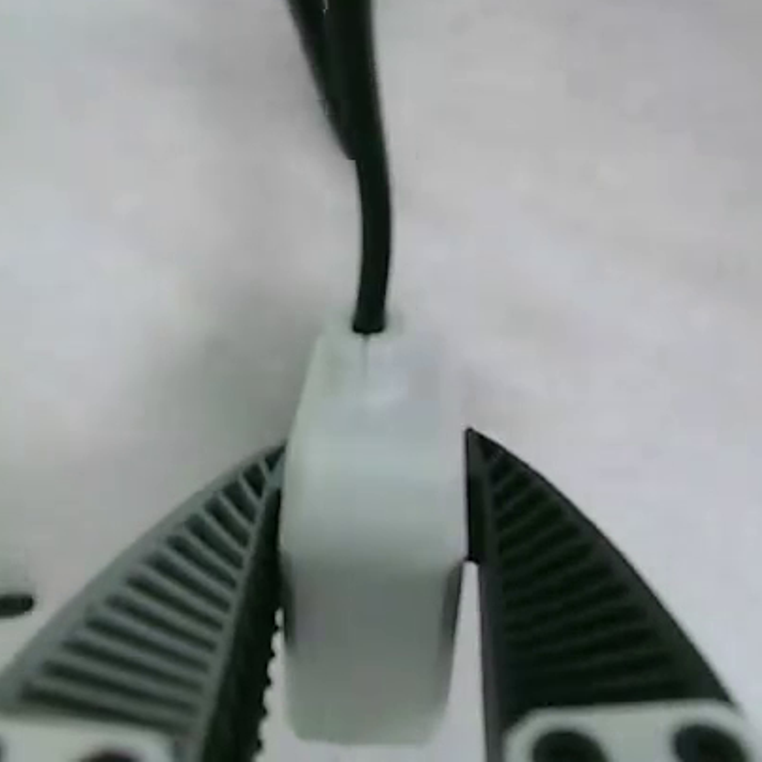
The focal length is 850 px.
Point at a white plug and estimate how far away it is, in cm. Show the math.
Location: (375, 460)
Edges: (281, 532), (465, 532)
Apparent size = 465 - 281 = 184 px
Physical size: about 2.2 cm
Depth = focal length * physical size / apparent size = 850 * 2.2 / 184 = 10.2 cm
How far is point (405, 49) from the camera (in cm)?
10.1
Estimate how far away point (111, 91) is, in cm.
9.9
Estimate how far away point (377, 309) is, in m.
0.11
